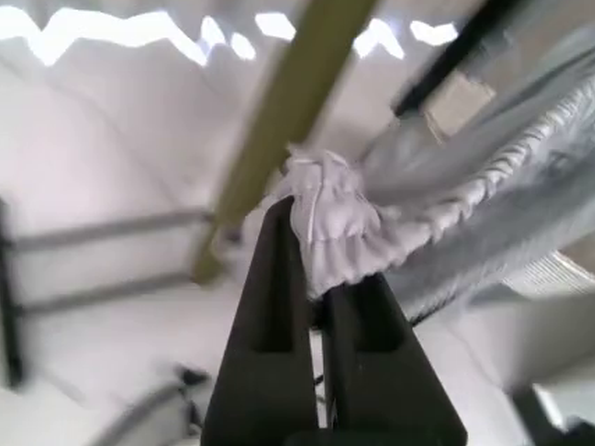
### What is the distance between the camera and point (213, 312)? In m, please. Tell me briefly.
Roughly 0.99m from the viewpoint.

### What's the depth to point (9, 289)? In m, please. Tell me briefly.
Roughly 0.81m.

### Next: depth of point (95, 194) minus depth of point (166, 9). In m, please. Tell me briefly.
Something like -0.25m.

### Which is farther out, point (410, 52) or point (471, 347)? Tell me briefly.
Point (410, 52) is more distant.

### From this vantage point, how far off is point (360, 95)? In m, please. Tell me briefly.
Somewhere near 1.52m.

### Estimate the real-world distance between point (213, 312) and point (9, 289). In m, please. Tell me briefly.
Just about 0.41m.

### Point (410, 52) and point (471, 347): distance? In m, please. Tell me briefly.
Somewhere around 1.13m.

